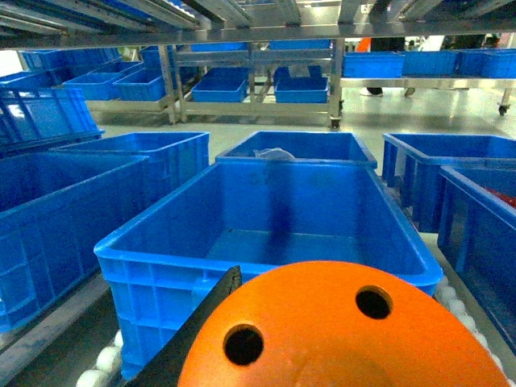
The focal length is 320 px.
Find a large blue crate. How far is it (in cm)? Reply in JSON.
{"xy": [63, 201], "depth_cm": 49.7}
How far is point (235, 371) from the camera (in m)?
0.062
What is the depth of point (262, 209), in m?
0.706
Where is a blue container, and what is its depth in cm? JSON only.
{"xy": [260, 217], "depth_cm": 71.3}
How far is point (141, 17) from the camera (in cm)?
92.6
